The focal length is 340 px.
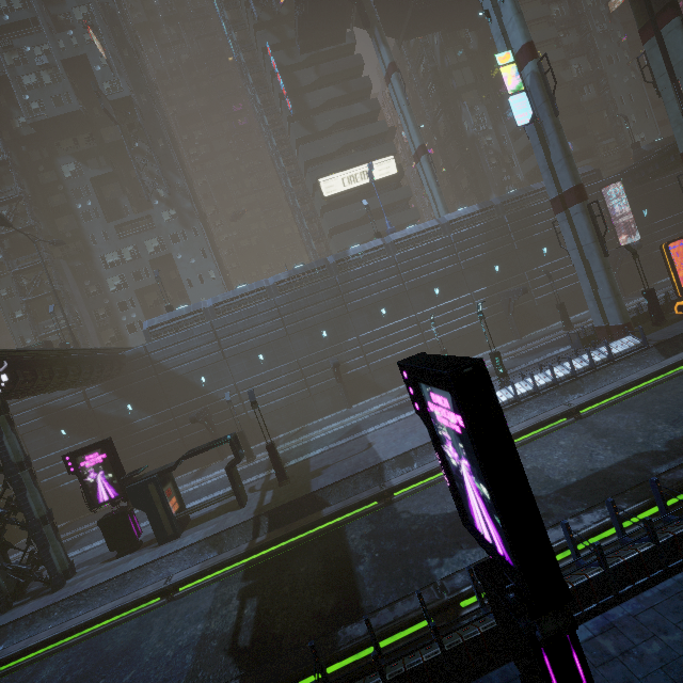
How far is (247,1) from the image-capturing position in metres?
42.8

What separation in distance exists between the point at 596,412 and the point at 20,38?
66.5 meters

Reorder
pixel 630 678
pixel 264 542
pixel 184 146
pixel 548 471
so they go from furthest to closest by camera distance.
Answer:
pixel 184 146, pixel 264 542, pixel 548 471, pixel 630 678

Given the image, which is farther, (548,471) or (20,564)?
(20,564)

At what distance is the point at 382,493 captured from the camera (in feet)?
50.4

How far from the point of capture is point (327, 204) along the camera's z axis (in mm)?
43625

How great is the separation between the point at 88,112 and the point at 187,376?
121 ft

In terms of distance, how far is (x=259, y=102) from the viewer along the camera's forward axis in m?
46.7

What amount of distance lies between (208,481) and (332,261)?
70.1ft

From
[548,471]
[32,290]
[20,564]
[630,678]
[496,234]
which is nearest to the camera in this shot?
[630,678]

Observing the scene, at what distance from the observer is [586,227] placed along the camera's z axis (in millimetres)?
21000

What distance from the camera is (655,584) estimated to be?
6.86 m

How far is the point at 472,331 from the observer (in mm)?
33375

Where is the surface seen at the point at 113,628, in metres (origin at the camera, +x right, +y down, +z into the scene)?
(-9.35, 11.75, 14.01)

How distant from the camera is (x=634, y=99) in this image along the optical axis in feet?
163

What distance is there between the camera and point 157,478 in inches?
690

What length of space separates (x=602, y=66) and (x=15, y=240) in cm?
8182

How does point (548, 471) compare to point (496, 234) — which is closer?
point (548, 471)

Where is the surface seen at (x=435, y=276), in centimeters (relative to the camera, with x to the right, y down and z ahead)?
(913, -624, 3300)

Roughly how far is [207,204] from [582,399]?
234 ft

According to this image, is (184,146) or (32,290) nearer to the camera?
(32,290)

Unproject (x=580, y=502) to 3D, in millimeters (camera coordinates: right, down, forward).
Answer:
(7896, 5317, 11305)

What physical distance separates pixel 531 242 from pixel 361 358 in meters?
20.7
